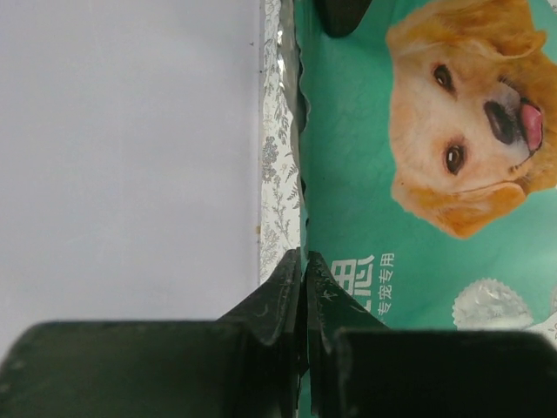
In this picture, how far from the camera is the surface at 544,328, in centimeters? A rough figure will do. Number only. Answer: 36
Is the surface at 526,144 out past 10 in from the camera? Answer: No
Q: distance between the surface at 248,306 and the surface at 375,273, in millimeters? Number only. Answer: 84
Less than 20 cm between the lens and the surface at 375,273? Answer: Yes
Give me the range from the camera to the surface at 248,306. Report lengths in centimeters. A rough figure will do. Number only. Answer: 9
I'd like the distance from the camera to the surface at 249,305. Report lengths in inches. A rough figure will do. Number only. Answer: 4
